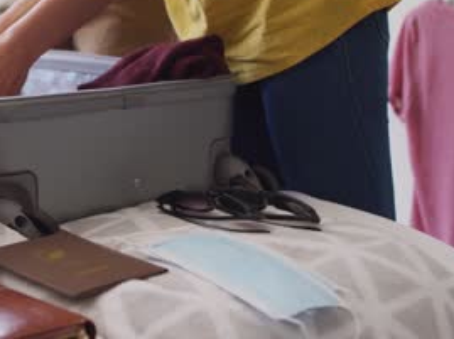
How far is the black sunglasses from me, looking through this camera in m? Return JSON.

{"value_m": 1.228}

What's the distance from my viewpoint to the brown leather passport cover seen at [70, 263] in m? Return JSON.

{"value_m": 1.077}

wondering how long the black sunglasses is
In m, please. Return JSON.

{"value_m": 0.148}

